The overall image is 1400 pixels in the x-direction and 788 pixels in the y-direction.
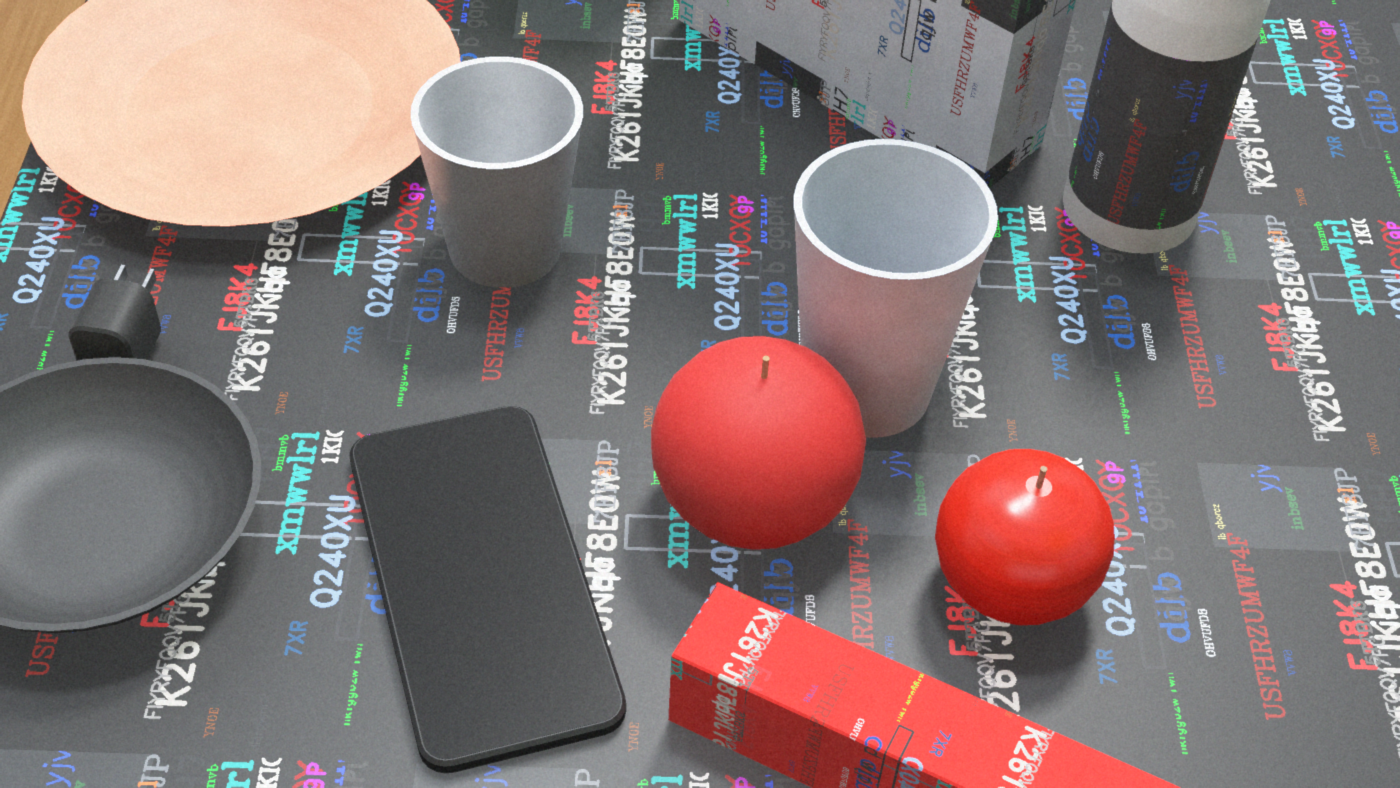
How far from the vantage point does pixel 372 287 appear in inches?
31.81

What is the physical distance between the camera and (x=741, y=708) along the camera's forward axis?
63.8cm

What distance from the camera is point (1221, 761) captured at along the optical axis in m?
0.67

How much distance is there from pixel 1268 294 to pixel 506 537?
1.199 feet

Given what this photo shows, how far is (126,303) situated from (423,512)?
155mm

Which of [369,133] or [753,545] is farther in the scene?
[369,133]

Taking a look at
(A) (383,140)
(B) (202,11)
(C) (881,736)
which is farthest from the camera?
(B) (202,11)

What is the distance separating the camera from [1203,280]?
83.1 centimetres

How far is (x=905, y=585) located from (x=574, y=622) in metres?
0.13

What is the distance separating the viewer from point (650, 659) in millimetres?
686

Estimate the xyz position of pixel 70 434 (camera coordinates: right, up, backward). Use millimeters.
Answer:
(-253, -16, -735)

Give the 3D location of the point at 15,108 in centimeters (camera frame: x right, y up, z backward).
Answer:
(-74.5, 31.1, -199.3)

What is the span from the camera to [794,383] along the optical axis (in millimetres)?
679

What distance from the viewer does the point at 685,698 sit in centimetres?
65.2

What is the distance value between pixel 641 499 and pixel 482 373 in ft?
0.31

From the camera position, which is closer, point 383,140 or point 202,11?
point 383,140

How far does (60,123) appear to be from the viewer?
0.85 m
